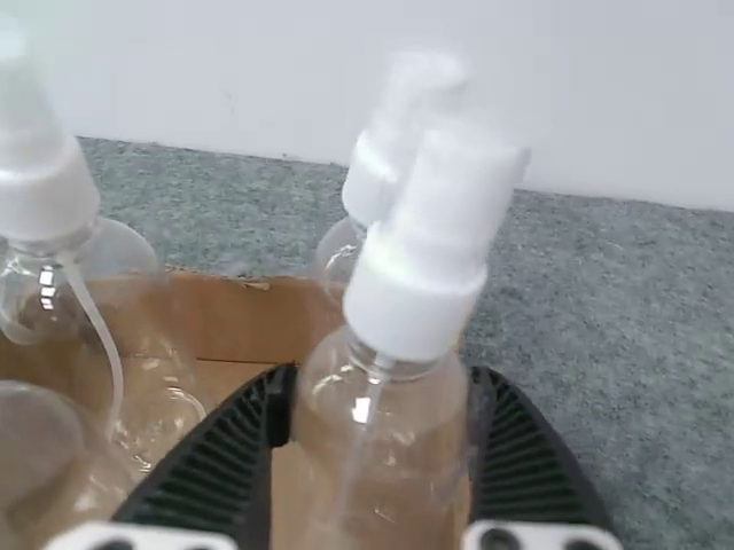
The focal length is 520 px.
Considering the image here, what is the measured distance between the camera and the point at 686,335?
25.4 cm

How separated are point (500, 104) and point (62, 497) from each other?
10.98 inches

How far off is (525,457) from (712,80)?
276 mm

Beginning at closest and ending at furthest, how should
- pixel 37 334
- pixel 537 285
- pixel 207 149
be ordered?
pixel 37 334 → pixel 537 285 → pixel 207 149

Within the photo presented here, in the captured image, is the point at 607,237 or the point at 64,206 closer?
the point at 64,206

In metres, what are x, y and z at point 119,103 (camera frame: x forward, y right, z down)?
(0.335, -0.166, -0.111)

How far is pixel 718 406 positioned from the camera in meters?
0.225

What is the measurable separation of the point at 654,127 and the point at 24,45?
1.250 feet

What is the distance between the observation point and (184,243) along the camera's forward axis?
277 mm

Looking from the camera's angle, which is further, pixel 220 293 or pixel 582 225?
pixel 582 225

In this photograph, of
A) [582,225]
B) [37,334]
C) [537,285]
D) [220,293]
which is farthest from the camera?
[582,225]

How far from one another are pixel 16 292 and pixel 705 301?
29.5 centimetres

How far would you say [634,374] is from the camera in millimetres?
235

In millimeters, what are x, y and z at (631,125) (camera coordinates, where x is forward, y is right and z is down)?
(298, 145, -86)

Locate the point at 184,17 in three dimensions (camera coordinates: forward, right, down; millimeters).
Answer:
(293, -109, -146)

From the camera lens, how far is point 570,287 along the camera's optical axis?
0.272m

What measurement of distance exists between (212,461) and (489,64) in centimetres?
26.2

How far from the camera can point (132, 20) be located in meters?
0.298

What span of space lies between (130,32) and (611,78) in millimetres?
275

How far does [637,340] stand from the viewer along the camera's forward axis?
25.0 cm

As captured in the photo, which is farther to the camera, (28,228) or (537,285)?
(537,285)

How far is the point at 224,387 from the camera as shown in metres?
0.212

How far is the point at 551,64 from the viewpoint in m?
0.282
